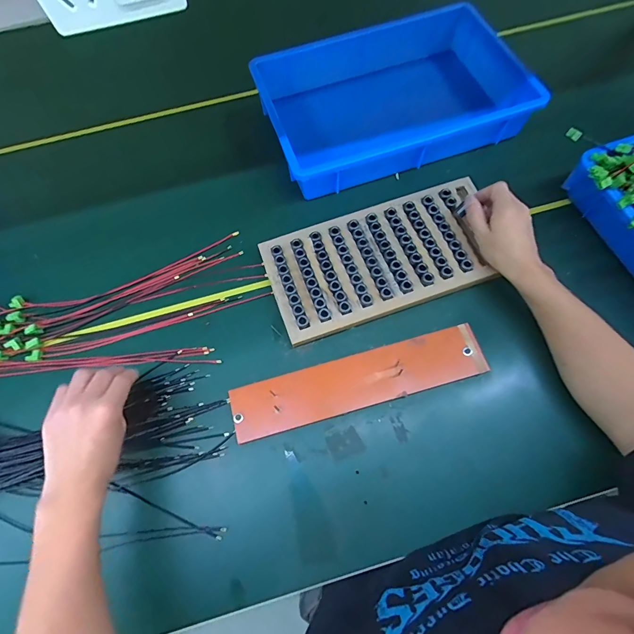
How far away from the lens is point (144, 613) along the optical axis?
0.40 metres

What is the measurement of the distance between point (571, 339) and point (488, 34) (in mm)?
509

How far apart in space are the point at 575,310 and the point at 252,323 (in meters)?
0.43

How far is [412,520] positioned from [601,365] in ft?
0.96

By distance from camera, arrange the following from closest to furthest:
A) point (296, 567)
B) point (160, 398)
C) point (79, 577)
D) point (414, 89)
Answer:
point (79, 577) < point (296, 567) < point (160, 398) < point (414, 89)

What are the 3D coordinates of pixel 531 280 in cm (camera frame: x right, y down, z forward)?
(28.1, -4.7, 47.0)

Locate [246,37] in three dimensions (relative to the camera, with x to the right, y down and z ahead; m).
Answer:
(-0.221, -0.867, 1.117)

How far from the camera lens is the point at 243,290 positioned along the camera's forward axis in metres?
0.55

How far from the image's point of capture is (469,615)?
247 millimetres

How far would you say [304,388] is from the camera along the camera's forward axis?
18.86 inches

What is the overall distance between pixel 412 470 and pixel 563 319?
0.27 metres

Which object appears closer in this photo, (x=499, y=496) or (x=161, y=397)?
(x=499, y=496)

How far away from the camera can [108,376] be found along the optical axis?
1.386 ft

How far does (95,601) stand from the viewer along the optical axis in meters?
0.34

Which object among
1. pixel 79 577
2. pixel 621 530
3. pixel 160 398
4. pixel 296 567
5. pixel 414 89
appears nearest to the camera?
pixel 621 530

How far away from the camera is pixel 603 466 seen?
0.42 m

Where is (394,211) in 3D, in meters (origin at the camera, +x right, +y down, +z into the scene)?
(0.118, -0.162, 0.552)

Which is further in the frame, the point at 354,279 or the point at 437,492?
the point at 354,279

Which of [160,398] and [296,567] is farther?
[160,398]

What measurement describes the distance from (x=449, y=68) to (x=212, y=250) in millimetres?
556

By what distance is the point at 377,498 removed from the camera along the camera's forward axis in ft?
1.44

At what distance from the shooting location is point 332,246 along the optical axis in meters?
0.54

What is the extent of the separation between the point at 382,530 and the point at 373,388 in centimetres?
16.6
